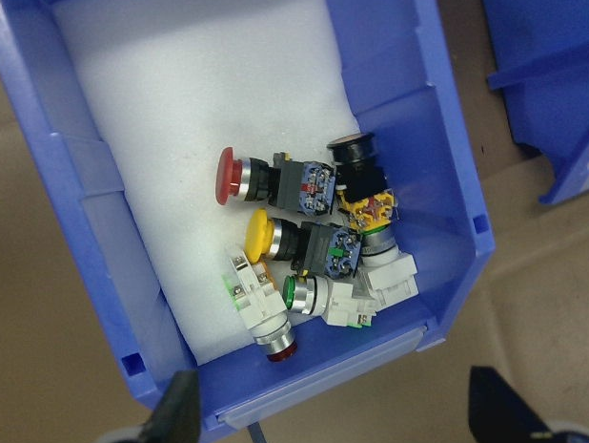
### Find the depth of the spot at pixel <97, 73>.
Somewhere near 288 mm.

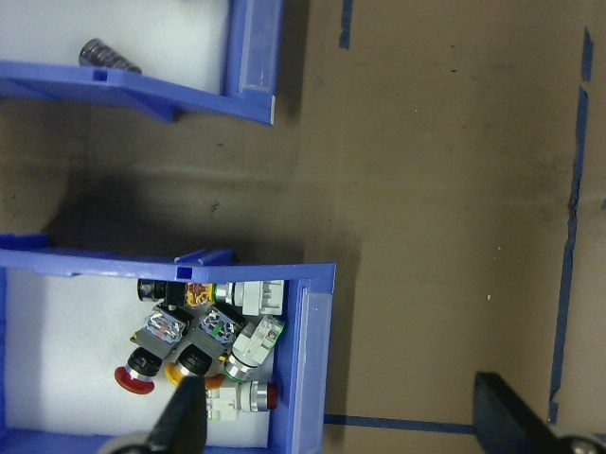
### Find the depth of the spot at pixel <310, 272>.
Somewhere near 361 mm.

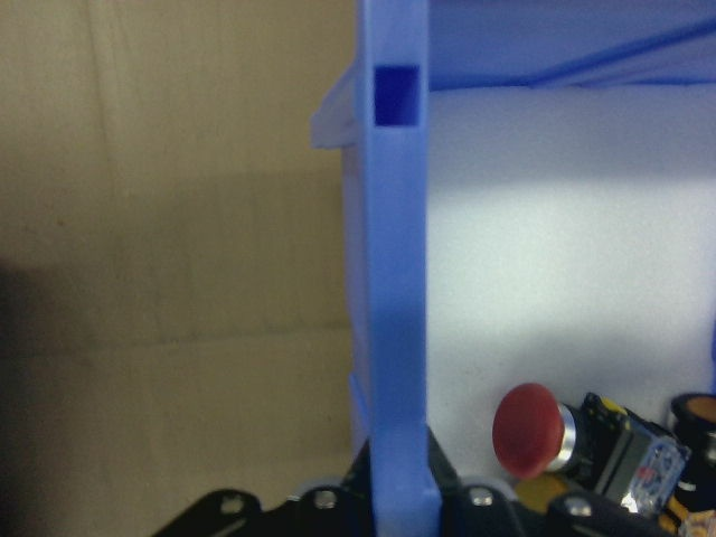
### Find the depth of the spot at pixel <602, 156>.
Somewhere near 210 mm.

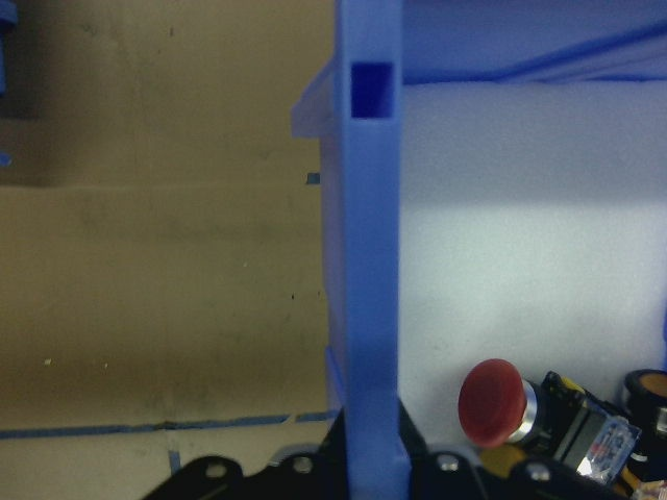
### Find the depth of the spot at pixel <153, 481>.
Somewhere near 475 mm.

